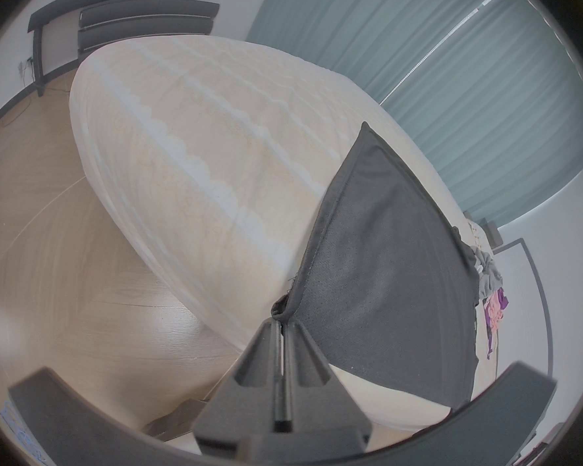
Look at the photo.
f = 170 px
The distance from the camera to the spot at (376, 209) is 18.6 cm.
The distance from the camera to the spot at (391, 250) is 17.8 cm.
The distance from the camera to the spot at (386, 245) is 17.6 cm.
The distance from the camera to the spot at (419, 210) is 26.2 cm.
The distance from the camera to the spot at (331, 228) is 14.0 cm.
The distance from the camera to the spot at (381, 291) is 14.8 cm.
